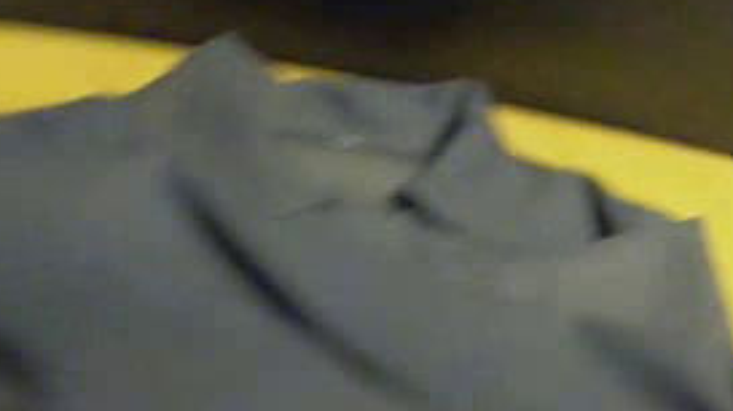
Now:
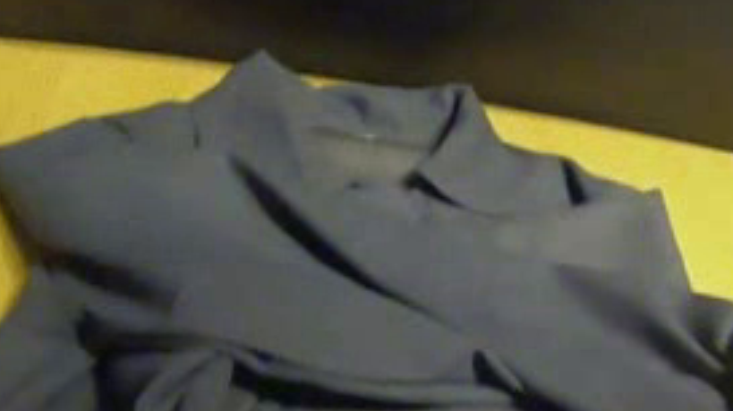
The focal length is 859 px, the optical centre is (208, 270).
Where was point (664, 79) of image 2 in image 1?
[708, 82]
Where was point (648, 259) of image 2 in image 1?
[688, 310]
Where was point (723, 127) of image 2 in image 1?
out of view
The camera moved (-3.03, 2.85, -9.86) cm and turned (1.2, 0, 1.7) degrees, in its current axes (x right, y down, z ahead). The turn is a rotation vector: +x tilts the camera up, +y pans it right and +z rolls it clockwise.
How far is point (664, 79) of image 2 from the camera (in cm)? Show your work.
Same point in image 1: (708, 82)
Lens distortion: too large to triangulate
Estimated depth ≈ 58.0 cm
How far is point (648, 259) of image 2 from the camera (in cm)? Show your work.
Same point in image 1: (688, 310)
Lens distortion: too large to triangulate
Estimated depth ≈ 45.9 cm
